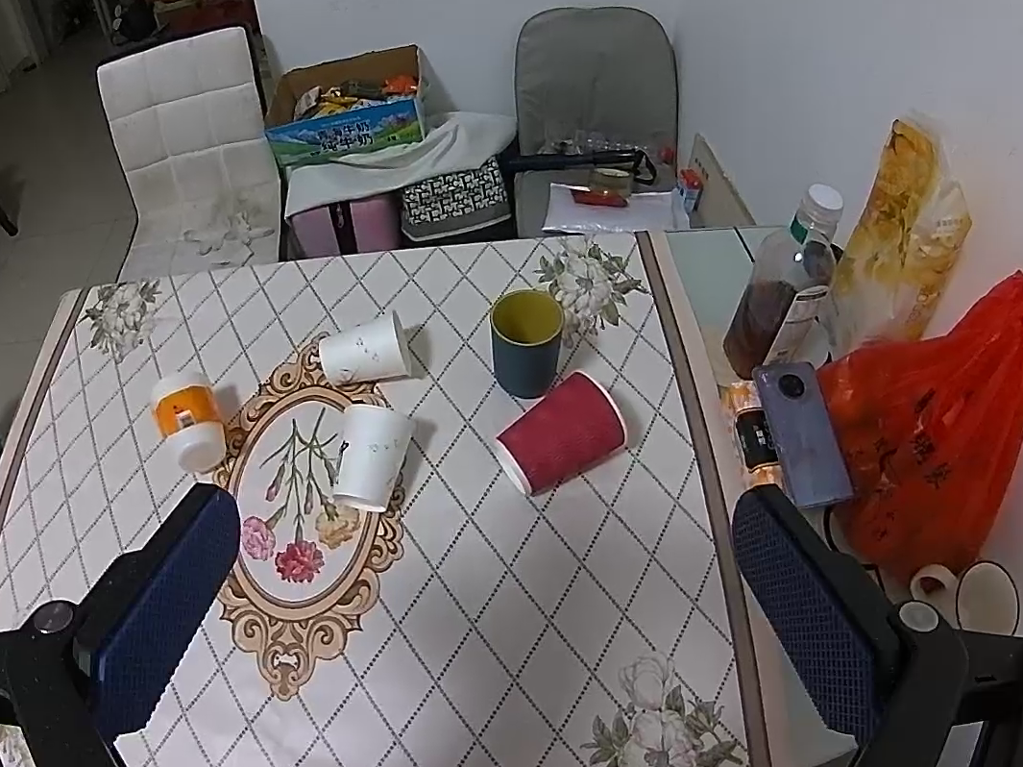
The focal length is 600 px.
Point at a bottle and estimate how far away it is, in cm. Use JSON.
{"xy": [783, 291], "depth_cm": 57.1}
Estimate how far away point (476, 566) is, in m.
0.536
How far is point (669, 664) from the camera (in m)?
0.467
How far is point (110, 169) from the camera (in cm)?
229.4
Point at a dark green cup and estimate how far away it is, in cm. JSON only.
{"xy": [525, 343], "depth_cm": 58.5}
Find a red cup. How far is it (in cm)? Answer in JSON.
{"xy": [562, 432], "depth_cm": 55.8}
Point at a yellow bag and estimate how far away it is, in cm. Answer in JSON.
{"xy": [908, 234], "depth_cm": 53.3}
